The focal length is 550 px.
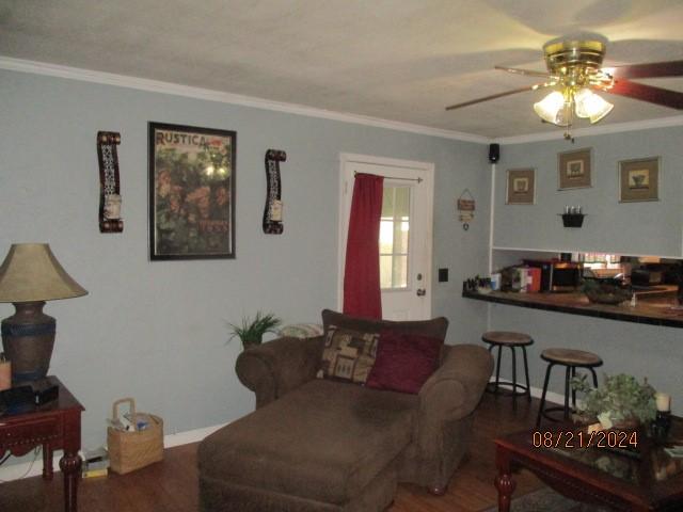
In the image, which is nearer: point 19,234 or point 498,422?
point 19,234

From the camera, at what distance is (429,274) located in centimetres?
492

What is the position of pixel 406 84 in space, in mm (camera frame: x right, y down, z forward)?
(392, -1041, 3342)

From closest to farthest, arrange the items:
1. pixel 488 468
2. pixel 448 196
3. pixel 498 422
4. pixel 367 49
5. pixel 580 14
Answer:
pixel 580 14
pixel 367 49
pixel 488 468
pixel 498 422
pixel 448 196

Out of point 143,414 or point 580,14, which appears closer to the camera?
point 580,14

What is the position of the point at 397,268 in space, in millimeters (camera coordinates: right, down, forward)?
(486, 106, 4770)

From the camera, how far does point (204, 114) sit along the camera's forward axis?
3.63m

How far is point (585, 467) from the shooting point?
230 centimetres

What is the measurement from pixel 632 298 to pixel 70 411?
400 centimetres

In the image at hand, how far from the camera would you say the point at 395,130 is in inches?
181

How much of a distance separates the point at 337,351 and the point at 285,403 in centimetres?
59

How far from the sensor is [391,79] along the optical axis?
10.6ft

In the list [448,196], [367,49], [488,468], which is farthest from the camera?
[448,196]

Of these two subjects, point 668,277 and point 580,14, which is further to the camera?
point 668,277

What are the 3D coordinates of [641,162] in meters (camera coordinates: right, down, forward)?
(2.33, -0.72, 4.27)

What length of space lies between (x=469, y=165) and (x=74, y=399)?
12.7ft

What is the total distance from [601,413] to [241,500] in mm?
1715

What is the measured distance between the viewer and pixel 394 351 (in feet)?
10.9

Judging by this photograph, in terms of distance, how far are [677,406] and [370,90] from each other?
3.18m

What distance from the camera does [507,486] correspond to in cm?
254

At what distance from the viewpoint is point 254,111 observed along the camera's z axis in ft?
12.6

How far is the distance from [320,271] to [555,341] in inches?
87.1

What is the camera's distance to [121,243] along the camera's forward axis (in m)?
3.36
